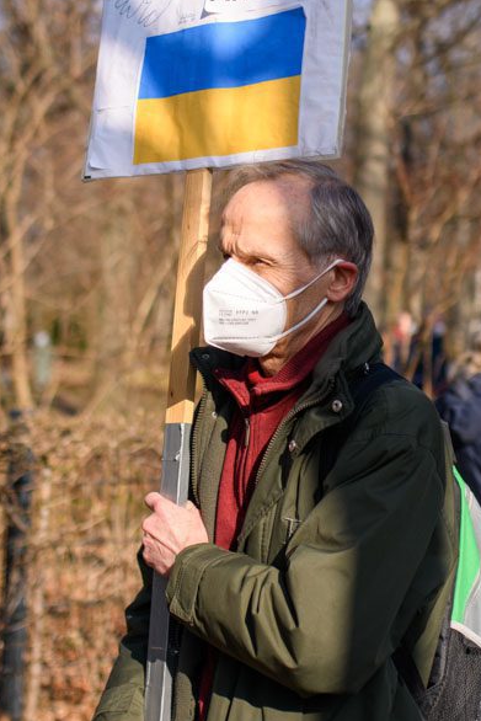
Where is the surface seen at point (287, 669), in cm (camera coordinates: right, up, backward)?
(7, -45, -201)

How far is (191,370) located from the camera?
2494 millimetres

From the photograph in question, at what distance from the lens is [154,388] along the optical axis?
9483 millimetres

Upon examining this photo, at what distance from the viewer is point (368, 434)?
2113 mm

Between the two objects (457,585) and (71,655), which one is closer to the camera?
(457,585)

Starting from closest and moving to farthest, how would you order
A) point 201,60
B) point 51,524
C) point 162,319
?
point 201,60 → point 51,524 → point 162,319

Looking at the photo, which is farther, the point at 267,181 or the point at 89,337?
the point at 89,337

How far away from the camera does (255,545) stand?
220cm

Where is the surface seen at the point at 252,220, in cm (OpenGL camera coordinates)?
(2, 23, -229)

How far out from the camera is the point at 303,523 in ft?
6.93

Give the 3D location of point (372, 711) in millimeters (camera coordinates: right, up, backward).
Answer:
(201, -537, -2100)

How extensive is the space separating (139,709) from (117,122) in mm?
1157

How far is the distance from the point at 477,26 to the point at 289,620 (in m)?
13.4

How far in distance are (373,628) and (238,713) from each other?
264 mm

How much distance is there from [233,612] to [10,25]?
9642mm

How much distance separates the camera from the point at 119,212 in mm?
12109

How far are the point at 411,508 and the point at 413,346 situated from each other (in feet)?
19.3

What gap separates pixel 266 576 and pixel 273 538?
118 millimetres

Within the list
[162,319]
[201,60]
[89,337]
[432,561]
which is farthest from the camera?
[89,337]

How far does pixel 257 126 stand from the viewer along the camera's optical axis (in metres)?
2.55

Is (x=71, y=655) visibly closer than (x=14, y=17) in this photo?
Yes

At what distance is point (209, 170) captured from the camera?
8.59 ft

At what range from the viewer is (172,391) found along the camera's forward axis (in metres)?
2.52
